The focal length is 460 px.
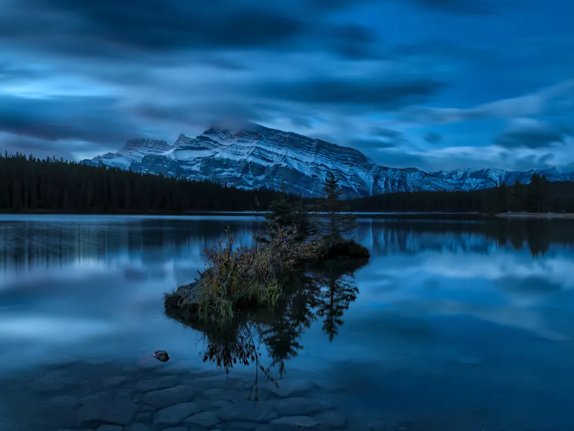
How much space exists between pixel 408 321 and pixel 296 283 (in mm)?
6691

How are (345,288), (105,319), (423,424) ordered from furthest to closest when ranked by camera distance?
(345,288), (105,319), (423,424)

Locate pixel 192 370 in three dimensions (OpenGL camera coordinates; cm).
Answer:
(-172, -283, -825)

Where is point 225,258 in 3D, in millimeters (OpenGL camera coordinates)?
(-1937, -1358, -14247)

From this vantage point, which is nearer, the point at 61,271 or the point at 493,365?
the point at 493,365

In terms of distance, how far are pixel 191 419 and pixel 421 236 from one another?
4414 centimetres

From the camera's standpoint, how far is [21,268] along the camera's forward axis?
809 inches

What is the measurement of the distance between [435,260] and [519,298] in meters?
11.2

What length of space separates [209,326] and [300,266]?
12.4m

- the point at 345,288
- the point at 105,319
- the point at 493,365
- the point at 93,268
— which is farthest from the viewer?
the point at 93,268

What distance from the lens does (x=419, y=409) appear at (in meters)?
6.75

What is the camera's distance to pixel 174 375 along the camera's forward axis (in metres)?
7.91

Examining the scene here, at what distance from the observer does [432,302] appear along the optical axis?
606 inches

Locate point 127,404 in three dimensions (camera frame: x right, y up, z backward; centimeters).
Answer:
(-236, -280, -663)

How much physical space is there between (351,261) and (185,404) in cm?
2082

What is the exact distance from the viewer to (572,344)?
35.3 feet

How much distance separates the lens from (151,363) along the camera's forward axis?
851cm

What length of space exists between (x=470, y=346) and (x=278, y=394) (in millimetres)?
5227

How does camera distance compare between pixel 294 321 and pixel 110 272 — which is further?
pixel 110 272

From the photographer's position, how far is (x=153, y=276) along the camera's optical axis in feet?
63.6

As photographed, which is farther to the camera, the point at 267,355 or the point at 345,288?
the point at 345,288

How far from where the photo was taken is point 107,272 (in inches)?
794

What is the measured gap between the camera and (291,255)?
70.0ft
